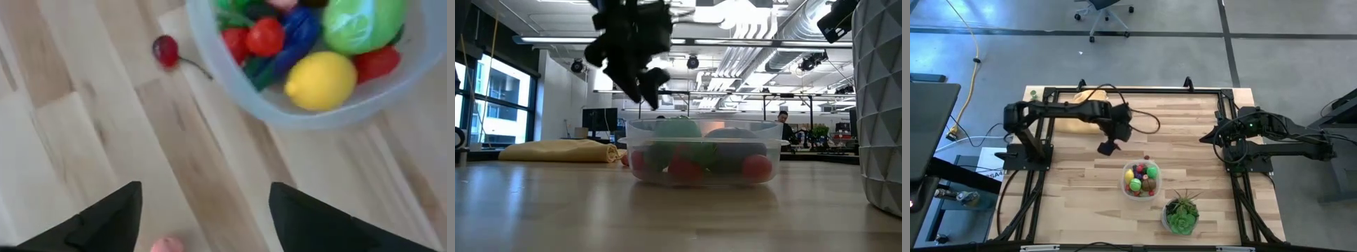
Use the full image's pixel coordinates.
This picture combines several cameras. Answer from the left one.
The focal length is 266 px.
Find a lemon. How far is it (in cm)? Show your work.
Location: (319, 80)
Endpoints: (291, 69), (351, 93)
Size in the image = sqrt((351 - 291)^2 + (93 - 69)^2) = 65 px
True size: about 4.6 cm
Depth = focal length * true size / size in the image = 266 * 4.6 / 65 = 18.8 cm
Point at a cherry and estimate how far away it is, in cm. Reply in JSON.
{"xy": [166, 50], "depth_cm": 21.1}
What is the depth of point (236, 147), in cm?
21.9
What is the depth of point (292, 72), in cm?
19.0
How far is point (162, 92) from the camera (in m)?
0.220
